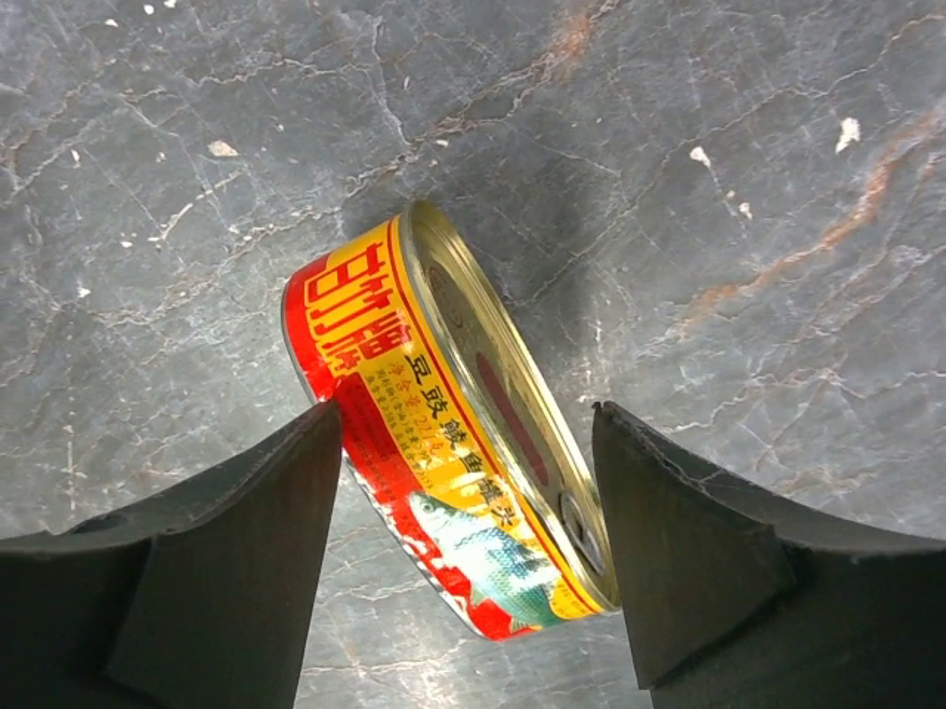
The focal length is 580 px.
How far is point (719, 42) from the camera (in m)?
0.18
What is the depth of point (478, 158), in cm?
19.4
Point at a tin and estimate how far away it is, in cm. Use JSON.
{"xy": [461, 449], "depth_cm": 14.8}
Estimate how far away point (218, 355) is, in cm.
21.8
